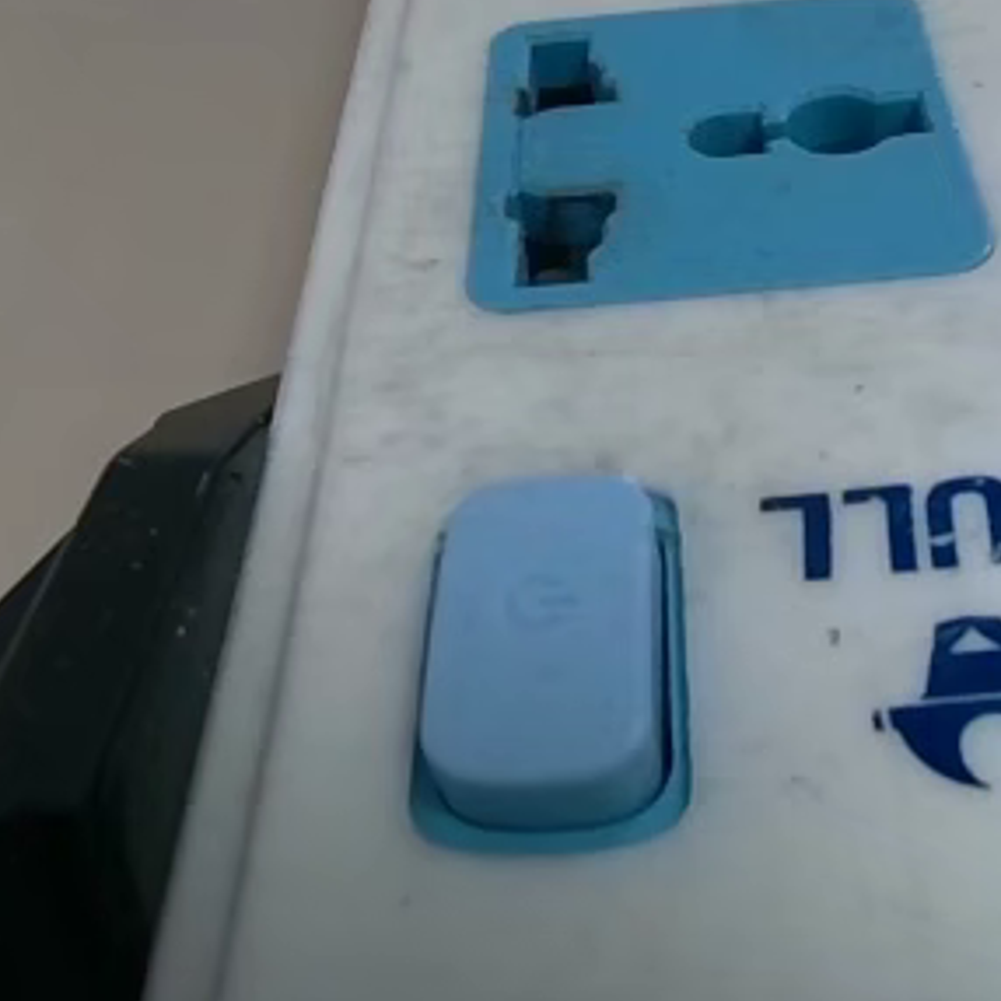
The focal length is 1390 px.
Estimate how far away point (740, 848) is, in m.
0.059
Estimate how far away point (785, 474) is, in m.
0.072
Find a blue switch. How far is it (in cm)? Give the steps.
Pixel: (551, 652)
Endpoints: (549, 477), (549, 848)
Apparent size = 848 - 477 = 371 px
Real size ~ 1.8 cm
Depth = focal length * real size / apparent size = 1390 * 1.8 / 371 = 6.7 cm
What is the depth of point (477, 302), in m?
0.084
